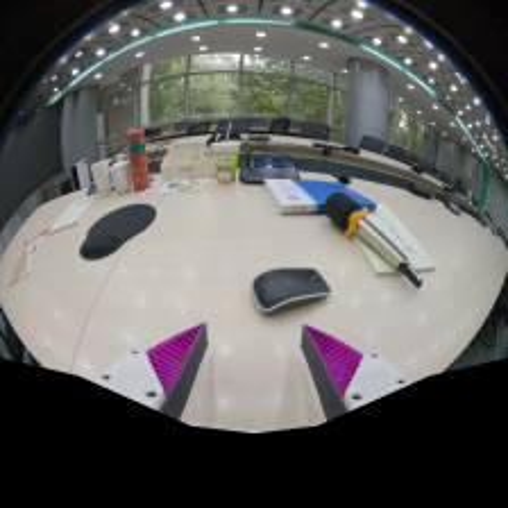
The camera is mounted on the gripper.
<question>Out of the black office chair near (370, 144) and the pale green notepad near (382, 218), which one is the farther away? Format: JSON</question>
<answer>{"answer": "black office chair"}</answer>
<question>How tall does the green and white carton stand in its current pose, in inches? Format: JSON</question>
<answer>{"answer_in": 5.4}</answer>
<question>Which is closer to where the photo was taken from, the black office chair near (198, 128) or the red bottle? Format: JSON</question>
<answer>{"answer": "red bottle"}</answer>
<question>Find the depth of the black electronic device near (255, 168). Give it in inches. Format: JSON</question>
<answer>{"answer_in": 24.8}</answer>
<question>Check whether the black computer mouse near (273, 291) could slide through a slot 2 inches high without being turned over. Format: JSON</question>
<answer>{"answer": true}</answer>
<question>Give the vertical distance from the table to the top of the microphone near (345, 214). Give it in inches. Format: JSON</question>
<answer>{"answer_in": 2.7}</answer>
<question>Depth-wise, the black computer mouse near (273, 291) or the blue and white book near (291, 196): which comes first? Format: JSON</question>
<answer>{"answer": "black computer mouse"}</answer>
